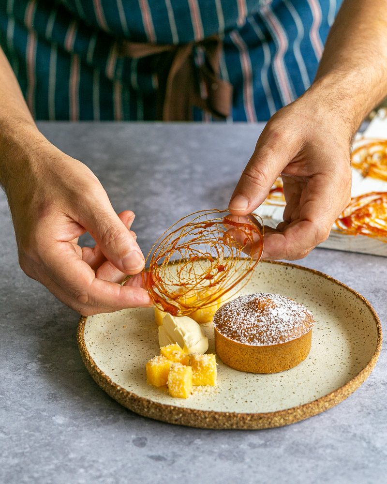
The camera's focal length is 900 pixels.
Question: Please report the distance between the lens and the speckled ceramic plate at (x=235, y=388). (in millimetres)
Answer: 708 millimetres

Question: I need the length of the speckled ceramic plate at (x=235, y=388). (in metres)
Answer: 0.235 metres

